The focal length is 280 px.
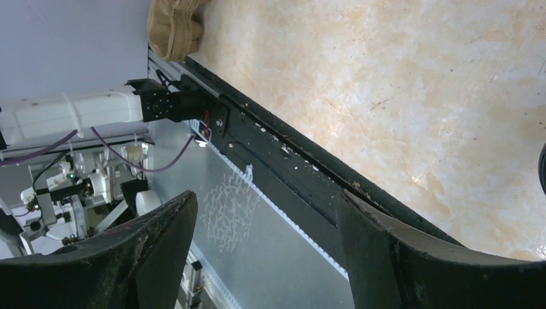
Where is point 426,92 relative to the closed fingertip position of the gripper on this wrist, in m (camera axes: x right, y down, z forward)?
(0.168, -0.089, 0.147)

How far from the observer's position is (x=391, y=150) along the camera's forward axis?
1.109ft

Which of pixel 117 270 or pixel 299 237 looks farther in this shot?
pixel 299 237

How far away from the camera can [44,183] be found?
2.544 ft

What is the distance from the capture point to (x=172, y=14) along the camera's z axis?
1.649ft

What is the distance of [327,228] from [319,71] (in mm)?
234

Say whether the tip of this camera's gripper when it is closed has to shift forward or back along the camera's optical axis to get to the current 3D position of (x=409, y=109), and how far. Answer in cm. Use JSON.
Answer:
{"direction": "forward", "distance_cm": 16.3}

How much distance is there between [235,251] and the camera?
0.652 metres

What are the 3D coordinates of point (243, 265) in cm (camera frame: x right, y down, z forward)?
(-6.9, 25.1, 63.8)

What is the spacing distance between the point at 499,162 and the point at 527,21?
0.402 ft

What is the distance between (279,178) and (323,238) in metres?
0.125

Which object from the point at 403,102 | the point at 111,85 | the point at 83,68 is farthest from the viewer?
the point at 111,85

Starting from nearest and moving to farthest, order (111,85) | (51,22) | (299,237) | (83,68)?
1. (299,237)
2. (51,22)
3. (83,68)
4. (111,85)

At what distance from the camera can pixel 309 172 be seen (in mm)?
440

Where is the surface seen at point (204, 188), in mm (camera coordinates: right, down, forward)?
(-173, 82, 700)

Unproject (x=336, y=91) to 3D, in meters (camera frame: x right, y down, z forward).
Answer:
(0.085, -0.087, 0.376)

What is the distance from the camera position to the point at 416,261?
68mm

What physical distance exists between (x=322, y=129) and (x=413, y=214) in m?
0.162

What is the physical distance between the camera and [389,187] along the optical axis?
350 millimetres

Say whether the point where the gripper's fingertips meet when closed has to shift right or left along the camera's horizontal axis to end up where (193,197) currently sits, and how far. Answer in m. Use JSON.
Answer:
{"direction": "left", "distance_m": 0.037}

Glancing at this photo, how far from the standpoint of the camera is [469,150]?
10.96 inches

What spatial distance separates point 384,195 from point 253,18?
346mm

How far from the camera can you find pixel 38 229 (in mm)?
787

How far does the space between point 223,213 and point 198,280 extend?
0.305m

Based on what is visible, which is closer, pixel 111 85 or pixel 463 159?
pixel 463 159

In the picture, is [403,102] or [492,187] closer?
[492,187]

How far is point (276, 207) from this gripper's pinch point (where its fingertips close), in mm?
367
